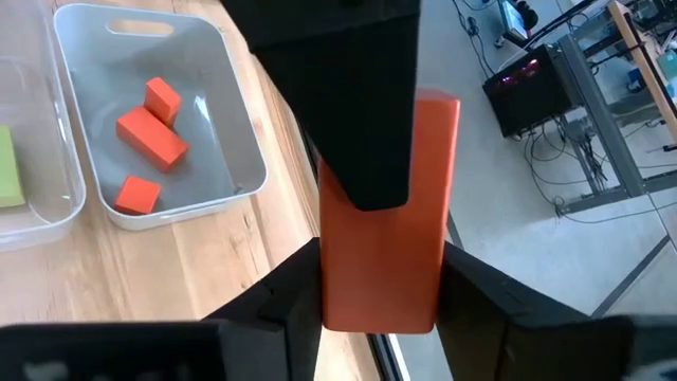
<question>In which direction, rightward or leftward from the camera, would a sideways sweep of the lime green bar bring it into contact with the red block at column 144, row 132? Return JSON.</question>
<answer>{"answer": "rightward"}</answer>
<question>Would the red block at column 144, row 132 be on the left or right hand side of a person facing the camera head-on? Return JSON.</question>
<answer>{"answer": "right"}</answer>
<question>Is a small leftward camera yaw a good way to centre the lime green bar? Return JSON.</question>
<answer>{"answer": "yes"}</answer>
